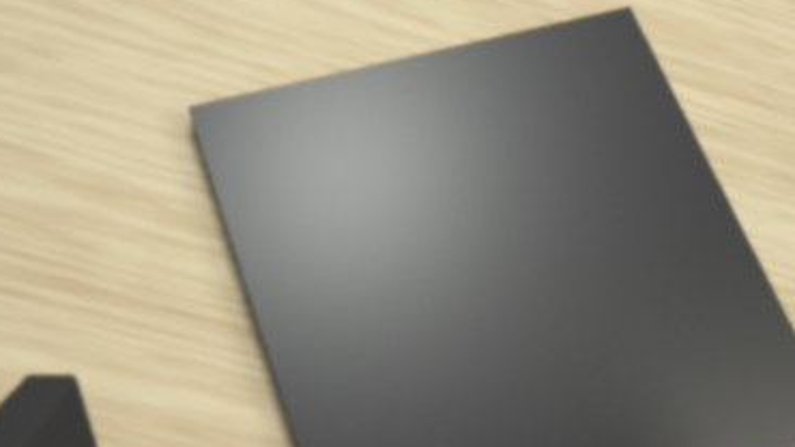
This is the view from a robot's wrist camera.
**Check: the point at (286, 24) lies to the left of the end effector?**
Yes.

**Give me the side offset to the point at (218, 93), measured from the fingertips. Roughly is fine.**
Should be 5 cm left.

**Teleop check — nudging the hand 1 cm forward, would it still be short of the tile?**
Yes.

**Up or down, going by the wrist camera, to point the end effector at the point at (286, 24)?**
Move the hand up.

